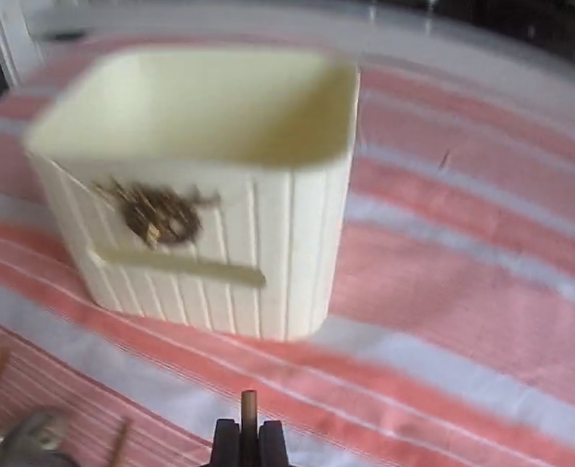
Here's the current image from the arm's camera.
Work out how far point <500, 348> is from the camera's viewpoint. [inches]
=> 9.9 inches
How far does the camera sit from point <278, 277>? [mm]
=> 213 millimetres
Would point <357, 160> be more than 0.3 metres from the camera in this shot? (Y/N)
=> Y
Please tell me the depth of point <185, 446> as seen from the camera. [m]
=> 0.209 metres
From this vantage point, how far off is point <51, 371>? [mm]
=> 234 millimetres
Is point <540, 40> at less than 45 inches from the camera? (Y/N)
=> Y
